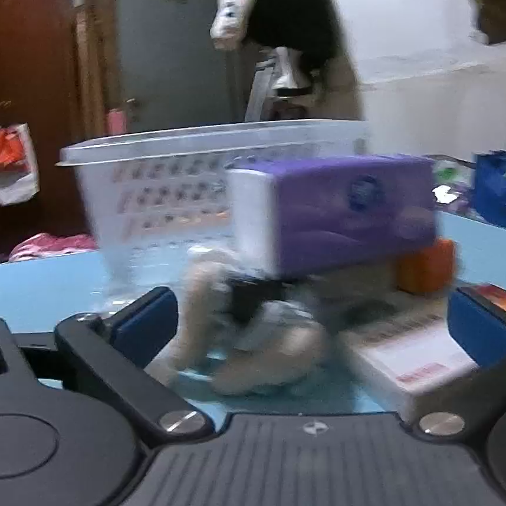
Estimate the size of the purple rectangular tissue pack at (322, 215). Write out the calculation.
Real span ≈ 13.7 cm
Endpoints: (232, 223), (433, 207)
Span in pixels = √((433 - 232)² + (223 - 207)²) = 202 px
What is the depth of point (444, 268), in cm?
33.3
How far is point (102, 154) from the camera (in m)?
0.322
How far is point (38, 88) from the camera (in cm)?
201.8
